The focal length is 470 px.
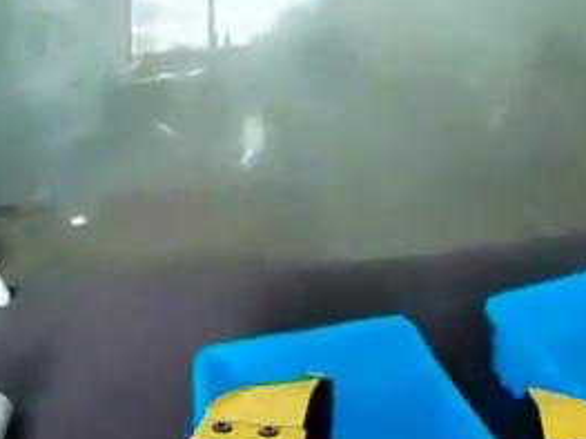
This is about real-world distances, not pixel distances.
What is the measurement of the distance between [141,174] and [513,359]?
341 millimetres

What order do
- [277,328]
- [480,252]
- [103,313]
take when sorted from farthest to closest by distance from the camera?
[480,252] → [103,313] → [277,328]

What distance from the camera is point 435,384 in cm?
21.2

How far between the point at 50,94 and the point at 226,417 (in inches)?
15.46

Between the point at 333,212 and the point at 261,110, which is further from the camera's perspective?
the point at 333,212

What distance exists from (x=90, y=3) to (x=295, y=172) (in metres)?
0.24

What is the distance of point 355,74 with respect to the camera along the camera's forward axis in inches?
15.44

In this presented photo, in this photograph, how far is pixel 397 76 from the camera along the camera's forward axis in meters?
0.39

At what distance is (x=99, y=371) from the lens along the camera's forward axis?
318mm

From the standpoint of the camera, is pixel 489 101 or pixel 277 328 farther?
pixel 489 101

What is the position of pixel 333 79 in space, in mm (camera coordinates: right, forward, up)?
(32, 394, 120)

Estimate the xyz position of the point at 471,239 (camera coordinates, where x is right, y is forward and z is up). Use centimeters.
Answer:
(18.1, 46.0, -2.2)

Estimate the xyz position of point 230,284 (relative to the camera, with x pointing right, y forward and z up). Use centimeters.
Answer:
(-5.8, 42.2, -5.7)

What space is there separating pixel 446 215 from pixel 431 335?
0.17 m

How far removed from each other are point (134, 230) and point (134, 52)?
6.44 inches

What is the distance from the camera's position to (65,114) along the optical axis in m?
0.40

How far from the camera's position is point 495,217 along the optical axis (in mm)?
452

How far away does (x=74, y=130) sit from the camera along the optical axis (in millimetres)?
403

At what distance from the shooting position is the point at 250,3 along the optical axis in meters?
0.37

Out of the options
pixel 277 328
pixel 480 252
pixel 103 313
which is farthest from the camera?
pixel 480 252

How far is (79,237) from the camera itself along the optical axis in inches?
17.46

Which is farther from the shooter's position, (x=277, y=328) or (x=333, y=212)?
(x=333, y=212)

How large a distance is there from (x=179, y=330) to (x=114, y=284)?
0.12m
